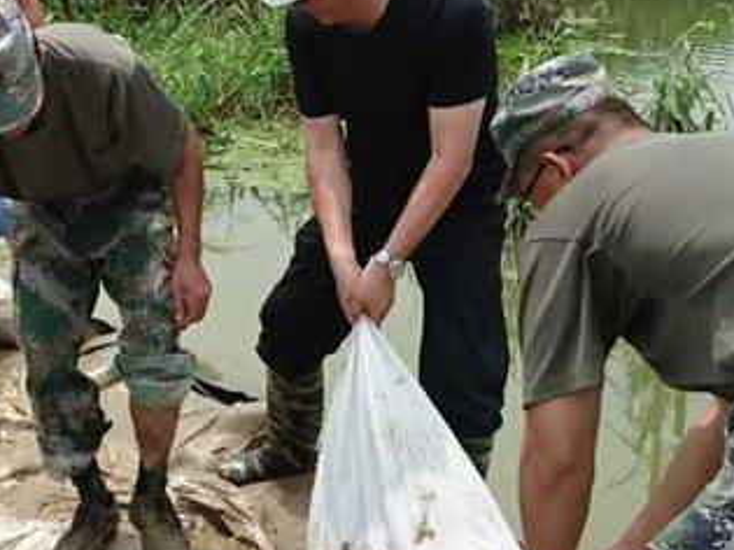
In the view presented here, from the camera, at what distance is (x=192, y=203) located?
2920 mm

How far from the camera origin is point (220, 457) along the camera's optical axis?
369 cm

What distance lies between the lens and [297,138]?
7.43 m

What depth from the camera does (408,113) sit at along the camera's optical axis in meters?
2.99

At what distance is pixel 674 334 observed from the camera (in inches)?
76.2

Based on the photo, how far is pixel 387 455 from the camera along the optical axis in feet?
8.54

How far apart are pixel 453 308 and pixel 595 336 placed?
115 centimetres

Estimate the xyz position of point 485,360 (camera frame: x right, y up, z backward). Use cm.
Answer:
(24, -17, -304)

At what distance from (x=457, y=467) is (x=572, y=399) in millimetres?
750

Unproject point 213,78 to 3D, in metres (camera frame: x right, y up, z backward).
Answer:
(-0.82, 1.05, -7.54)

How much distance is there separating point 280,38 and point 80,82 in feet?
17.5

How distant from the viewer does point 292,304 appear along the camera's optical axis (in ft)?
10.7

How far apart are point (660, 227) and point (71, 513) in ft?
6.54

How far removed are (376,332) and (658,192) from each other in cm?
94

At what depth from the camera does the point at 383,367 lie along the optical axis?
2.64 meters

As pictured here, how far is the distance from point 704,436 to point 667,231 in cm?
54

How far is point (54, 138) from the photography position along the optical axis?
270cm

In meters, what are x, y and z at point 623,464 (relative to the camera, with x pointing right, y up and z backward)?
(0.71, -0.54, -4.24)
